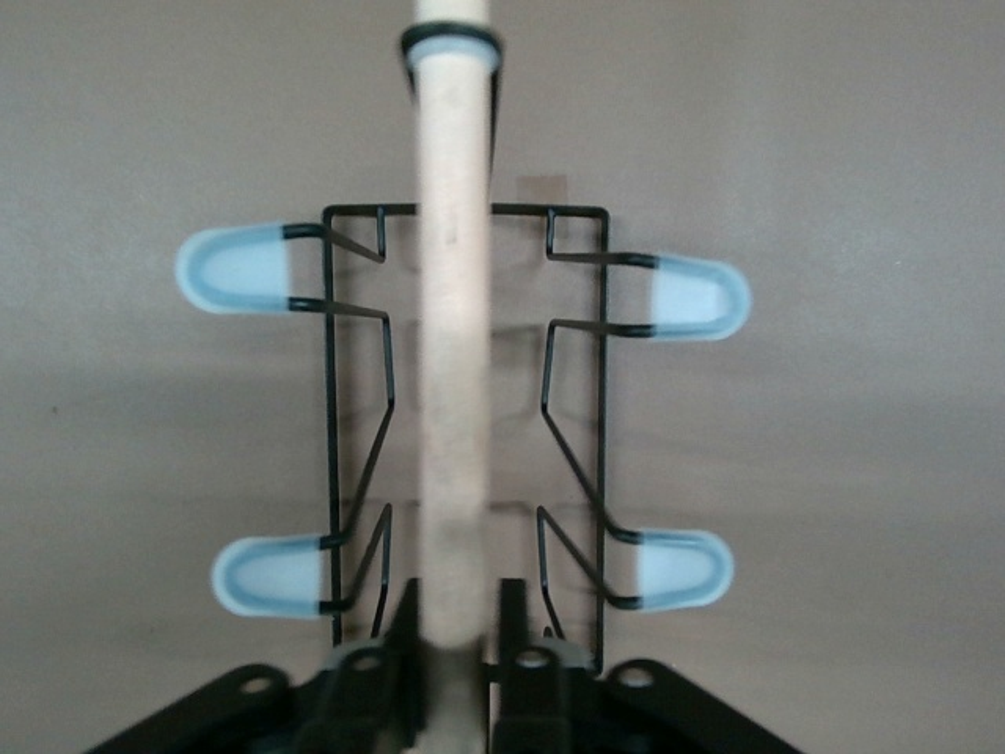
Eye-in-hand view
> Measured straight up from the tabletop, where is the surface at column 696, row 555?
15.1 cm.
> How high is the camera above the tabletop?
29.3 cm.
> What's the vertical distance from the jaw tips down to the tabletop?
13.5 cm.
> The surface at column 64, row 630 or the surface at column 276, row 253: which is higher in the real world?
The surface at column 276, row 253.
